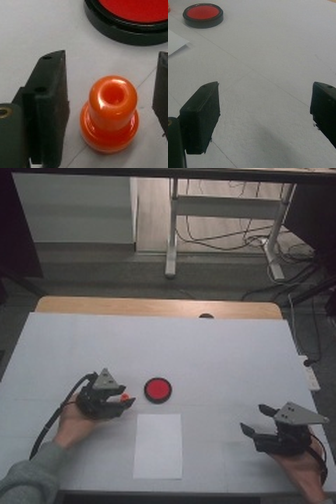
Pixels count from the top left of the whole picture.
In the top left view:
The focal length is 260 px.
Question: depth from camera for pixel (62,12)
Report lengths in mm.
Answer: 161

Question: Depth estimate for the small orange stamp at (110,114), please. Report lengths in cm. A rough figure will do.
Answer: 9

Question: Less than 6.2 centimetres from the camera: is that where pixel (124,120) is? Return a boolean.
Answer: False

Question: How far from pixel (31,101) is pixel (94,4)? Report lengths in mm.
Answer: 91

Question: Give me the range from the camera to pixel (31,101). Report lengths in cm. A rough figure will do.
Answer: 7

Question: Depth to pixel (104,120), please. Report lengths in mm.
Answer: 90

